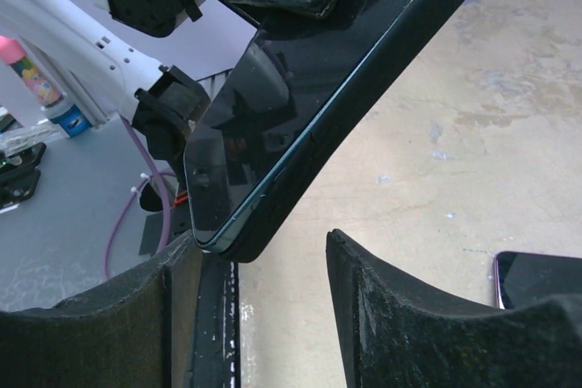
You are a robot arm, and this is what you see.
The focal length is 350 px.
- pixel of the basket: not in frame
- bare dark phone position in the image: (553,279)
- viewer distance to the cased phone at (306,105): 4.0in
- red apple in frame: nope
